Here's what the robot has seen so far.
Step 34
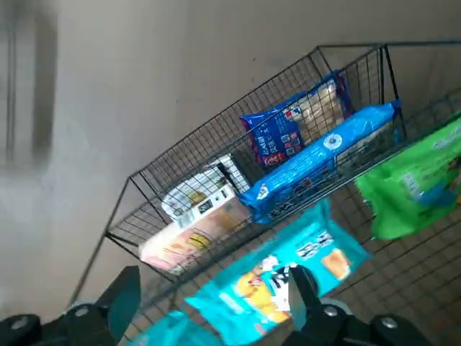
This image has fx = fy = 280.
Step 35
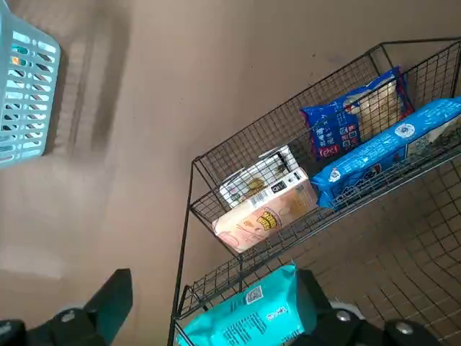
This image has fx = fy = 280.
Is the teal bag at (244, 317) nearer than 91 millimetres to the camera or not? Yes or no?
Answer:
no
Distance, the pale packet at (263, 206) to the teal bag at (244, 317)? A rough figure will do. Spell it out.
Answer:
one hundred eighty-five millimetres
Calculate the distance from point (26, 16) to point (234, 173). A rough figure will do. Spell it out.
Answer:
five hundred twenty-six millimetres
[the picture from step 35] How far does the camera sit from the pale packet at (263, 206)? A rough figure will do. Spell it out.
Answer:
three hundred ninety-three millimetres
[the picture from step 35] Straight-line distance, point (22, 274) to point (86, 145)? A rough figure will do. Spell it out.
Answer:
three hundred seventy-one millimetres
